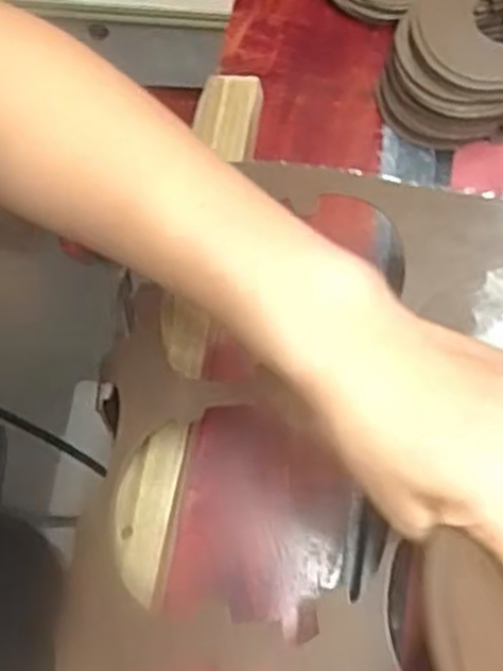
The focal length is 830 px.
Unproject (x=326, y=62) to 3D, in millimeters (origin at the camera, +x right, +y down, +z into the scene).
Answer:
(46, -168, 488)

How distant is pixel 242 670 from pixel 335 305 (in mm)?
146

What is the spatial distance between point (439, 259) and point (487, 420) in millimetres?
119

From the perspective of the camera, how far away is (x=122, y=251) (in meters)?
0.321

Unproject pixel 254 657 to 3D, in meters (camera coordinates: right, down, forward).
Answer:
(0.002, 0.120, 0.338)

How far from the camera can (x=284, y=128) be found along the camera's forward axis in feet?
1.575

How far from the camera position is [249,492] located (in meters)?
0.421

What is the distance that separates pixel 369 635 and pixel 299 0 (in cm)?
37.2

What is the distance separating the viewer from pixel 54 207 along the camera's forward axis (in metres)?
0.319

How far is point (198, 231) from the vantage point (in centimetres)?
30.5

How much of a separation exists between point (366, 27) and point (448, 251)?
0.191 metres

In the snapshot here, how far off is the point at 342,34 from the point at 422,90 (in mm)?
97

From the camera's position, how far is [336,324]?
0.298 meters

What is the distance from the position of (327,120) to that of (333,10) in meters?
0.082

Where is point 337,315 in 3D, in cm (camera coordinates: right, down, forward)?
(3.1, -0.8, 29.9)

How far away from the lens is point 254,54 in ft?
1.630

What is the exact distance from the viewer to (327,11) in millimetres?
500

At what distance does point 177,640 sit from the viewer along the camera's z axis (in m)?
0.348
